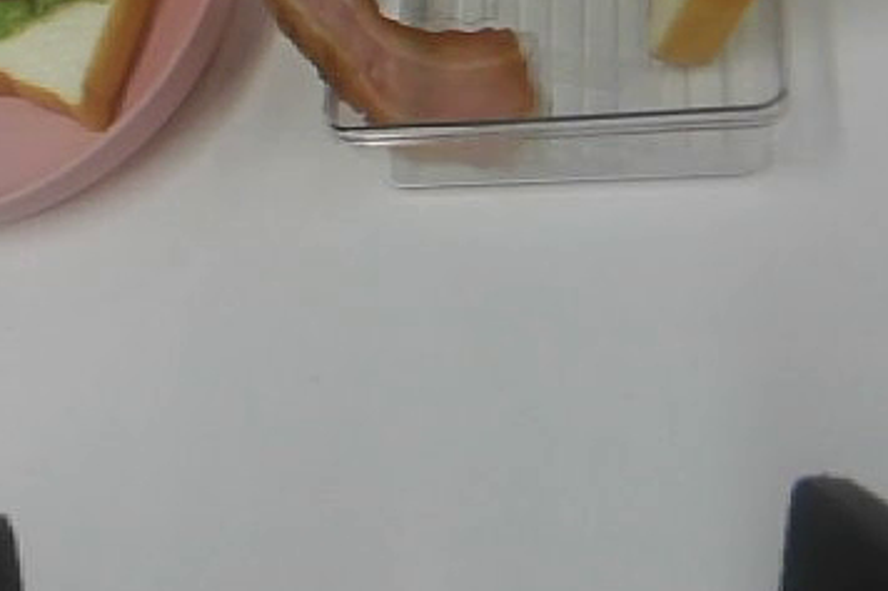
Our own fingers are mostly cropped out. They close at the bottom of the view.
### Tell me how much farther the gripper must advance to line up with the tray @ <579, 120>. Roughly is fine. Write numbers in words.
Twenty-four centimetres

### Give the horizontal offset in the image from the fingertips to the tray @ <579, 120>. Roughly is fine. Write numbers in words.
Right: six centimetres

